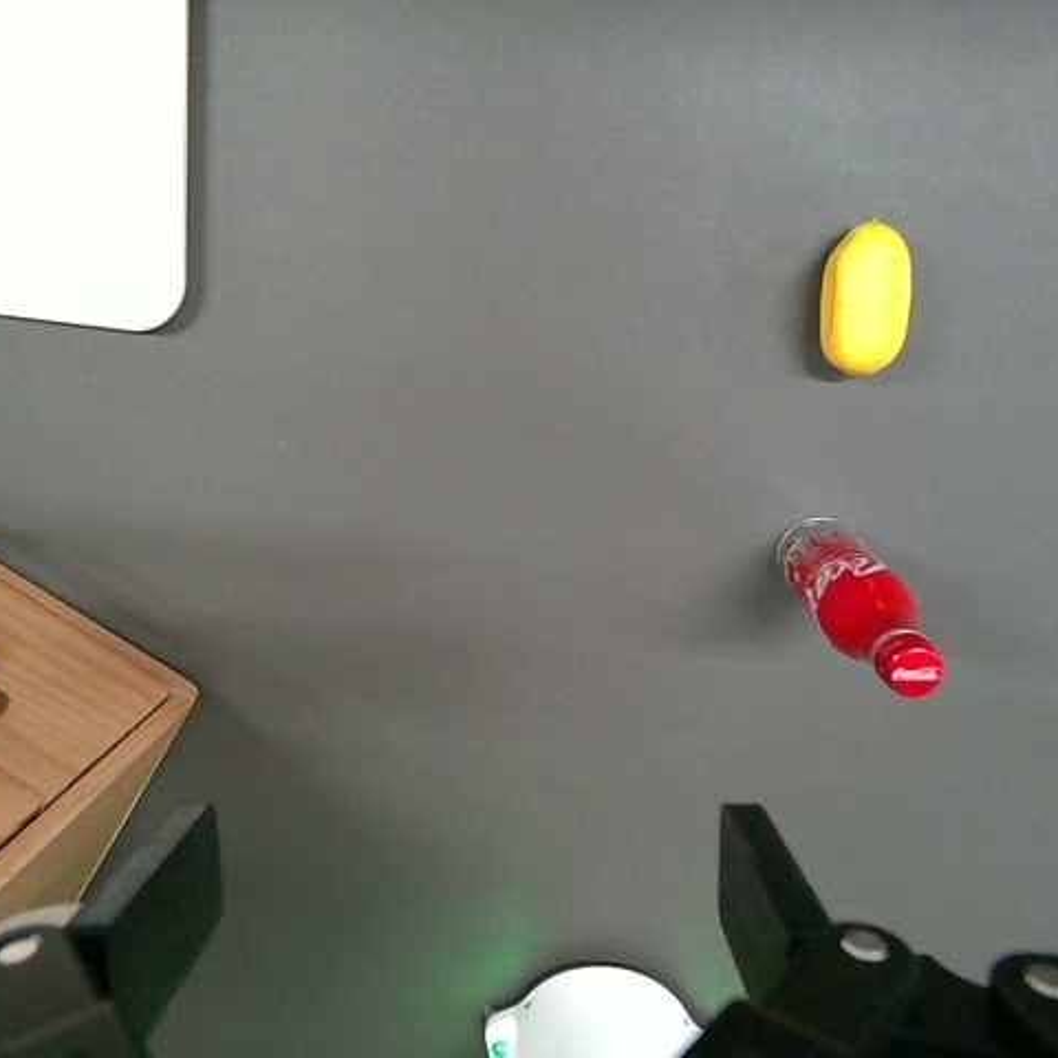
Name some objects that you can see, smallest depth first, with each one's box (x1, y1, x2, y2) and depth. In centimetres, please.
red Coca-Cola bottle: [778, 516, 943, 697]; 43.5 cm
yellow mango: [820, 218, 913, 375]; 47.8 cm

